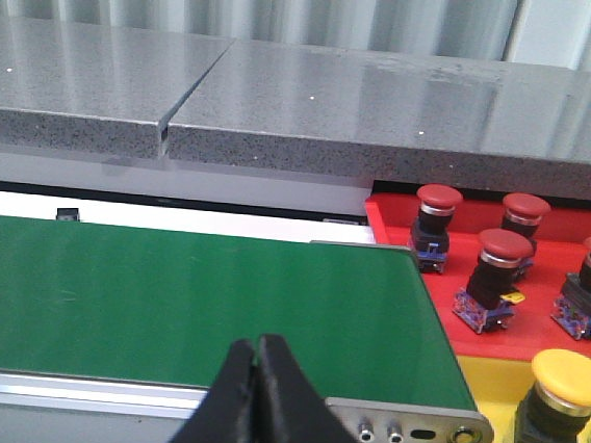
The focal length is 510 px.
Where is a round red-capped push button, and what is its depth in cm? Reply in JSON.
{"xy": [502, 243], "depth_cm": 37.6}
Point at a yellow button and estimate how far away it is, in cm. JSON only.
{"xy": [562, 371], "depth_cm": 26.2}
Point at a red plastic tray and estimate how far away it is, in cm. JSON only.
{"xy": [532, 333], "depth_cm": 40.6}
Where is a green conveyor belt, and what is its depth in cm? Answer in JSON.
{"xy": [95, 301], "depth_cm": 29.8}
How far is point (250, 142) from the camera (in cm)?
51.5
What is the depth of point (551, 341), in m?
0.398
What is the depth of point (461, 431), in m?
0.244
